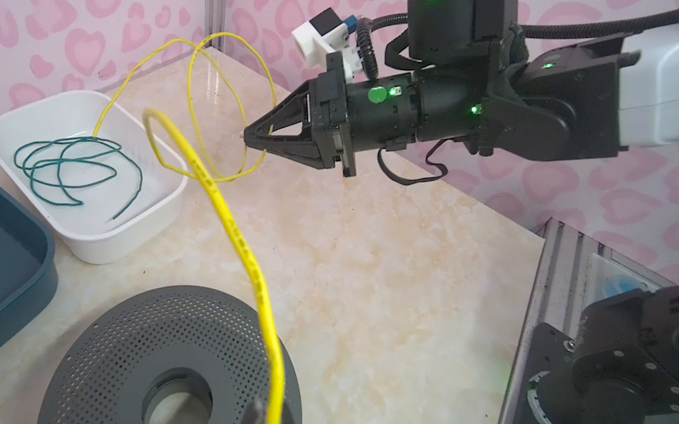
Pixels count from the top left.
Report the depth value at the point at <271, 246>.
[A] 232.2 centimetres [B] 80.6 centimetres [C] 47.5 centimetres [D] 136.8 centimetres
C
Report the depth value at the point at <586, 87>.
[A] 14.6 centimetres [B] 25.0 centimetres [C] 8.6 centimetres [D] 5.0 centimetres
B
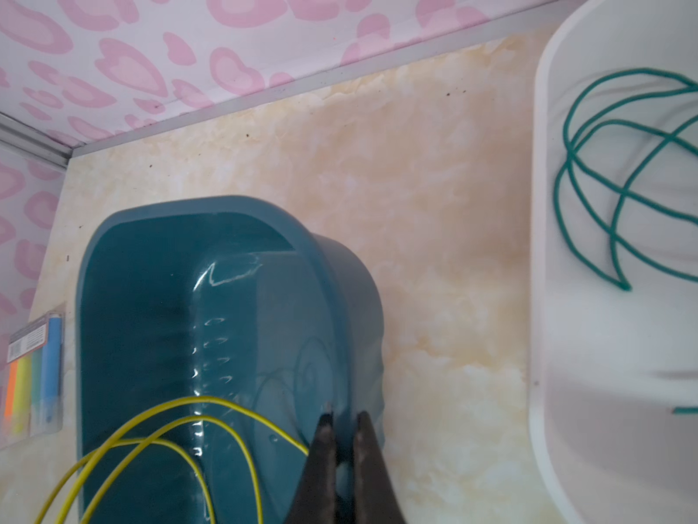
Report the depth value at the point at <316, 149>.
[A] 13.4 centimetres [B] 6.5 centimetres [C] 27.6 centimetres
C
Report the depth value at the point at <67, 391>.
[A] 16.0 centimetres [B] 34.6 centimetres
B
